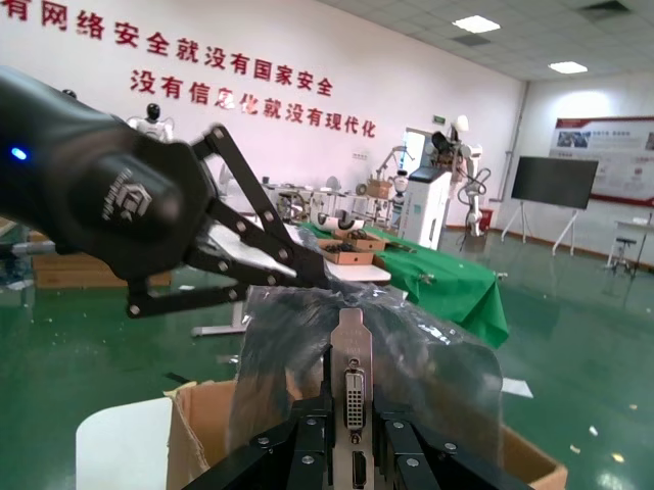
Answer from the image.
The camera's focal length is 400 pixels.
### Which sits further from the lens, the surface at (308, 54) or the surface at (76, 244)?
the surface at (308, 54)

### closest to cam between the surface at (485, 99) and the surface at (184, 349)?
the surface at (184, 349)

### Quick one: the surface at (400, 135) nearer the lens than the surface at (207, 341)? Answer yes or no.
no

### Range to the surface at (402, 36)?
roughly 677 cm

